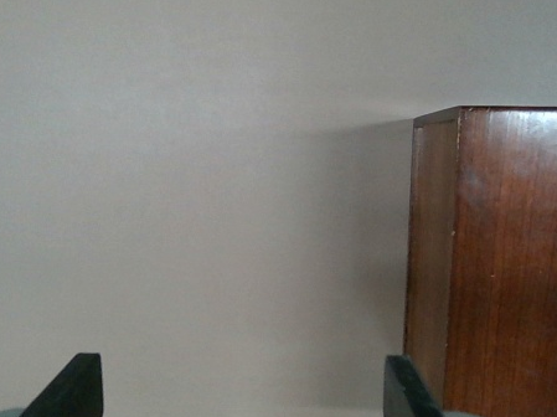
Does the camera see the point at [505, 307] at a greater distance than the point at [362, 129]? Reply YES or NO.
NO
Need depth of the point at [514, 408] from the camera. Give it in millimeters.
451 millimetres
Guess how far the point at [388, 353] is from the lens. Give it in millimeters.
672 millimetres
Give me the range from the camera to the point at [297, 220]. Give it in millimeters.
660 millimetres
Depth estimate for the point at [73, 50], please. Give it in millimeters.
655 millimetres
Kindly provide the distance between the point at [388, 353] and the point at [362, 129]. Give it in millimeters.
310 millimetres
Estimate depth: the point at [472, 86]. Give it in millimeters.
617 millimetres
